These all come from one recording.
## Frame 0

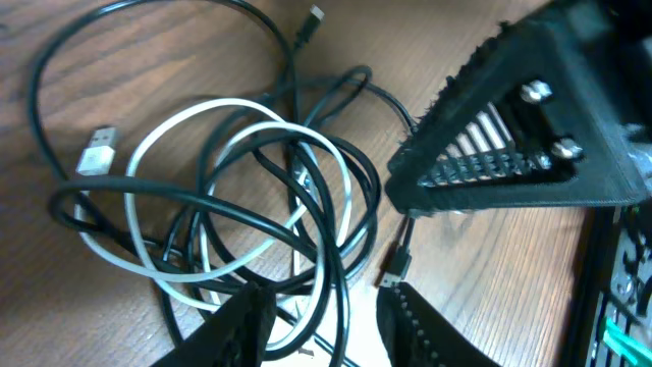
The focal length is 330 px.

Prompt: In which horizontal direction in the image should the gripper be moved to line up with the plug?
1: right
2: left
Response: 2: left

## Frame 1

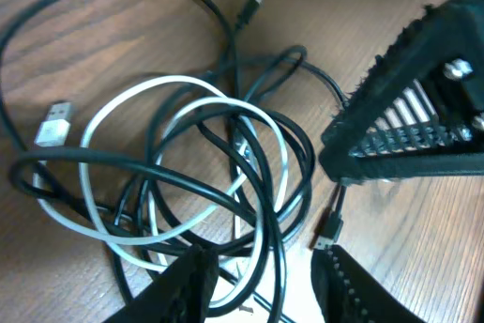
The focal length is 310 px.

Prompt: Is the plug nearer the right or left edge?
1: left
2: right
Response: 1: left

